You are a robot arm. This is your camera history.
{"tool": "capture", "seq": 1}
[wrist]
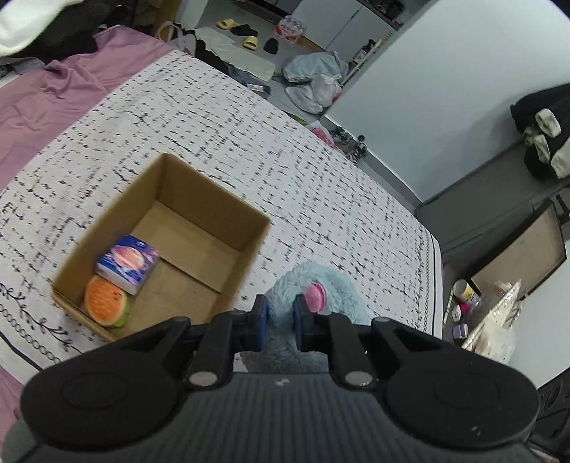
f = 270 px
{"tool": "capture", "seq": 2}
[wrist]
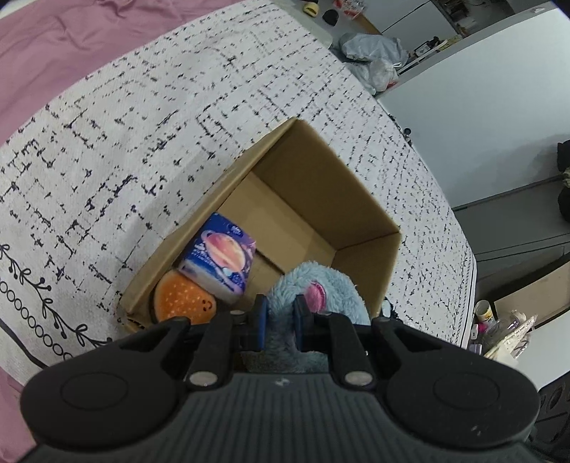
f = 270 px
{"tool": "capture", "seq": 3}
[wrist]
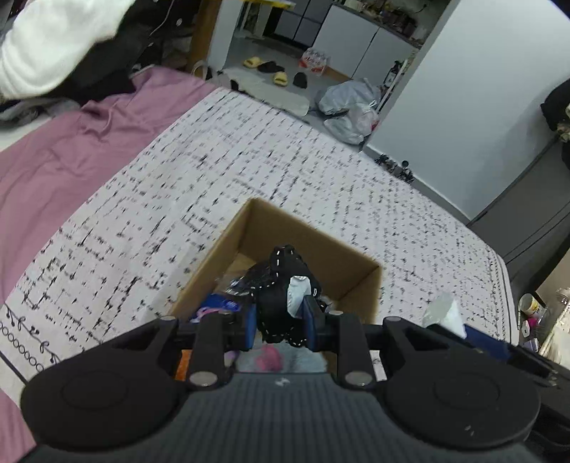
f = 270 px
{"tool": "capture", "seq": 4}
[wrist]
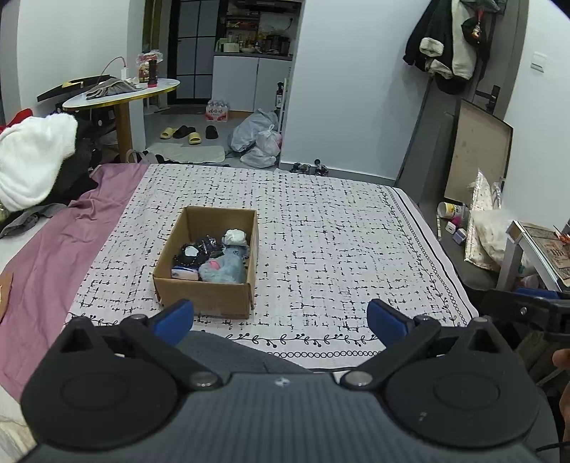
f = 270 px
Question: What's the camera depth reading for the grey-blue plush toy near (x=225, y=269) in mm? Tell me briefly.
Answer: Roughly 423 mm.

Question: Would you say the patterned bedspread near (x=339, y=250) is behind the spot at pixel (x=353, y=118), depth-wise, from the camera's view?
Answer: Nope

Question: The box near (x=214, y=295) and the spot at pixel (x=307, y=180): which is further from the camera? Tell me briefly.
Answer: The spot at pixel (x=307, y=180) is farther.

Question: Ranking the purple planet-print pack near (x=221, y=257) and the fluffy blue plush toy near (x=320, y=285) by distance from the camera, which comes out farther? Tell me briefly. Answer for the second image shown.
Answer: Probably the purple planet-print pack.

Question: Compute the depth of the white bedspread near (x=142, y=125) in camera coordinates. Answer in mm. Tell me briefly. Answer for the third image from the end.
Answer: About 223 mm.

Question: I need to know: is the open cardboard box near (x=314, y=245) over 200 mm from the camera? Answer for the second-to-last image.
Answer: Yep

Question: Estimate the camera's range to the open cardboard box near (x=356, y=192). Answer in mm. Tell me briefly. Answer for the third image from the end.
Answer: Maybe 240 mm.

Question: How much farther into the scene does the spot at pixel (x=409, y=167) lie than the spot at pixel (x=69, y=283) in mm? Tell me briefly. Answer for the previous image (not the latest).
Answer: Approximately 1234 mm.

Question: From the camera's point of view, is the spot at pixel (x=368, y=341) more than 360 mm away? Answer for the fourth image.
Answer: Yep

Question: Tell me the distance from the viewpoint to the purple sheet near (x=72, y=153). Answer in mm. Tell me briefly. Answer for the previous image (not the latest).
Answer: It's 327 mm away.

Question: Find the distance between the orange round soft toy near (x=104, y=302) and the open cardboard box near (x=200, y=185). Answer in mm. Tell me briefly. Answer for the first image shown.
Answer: Straight line: 173 mm.

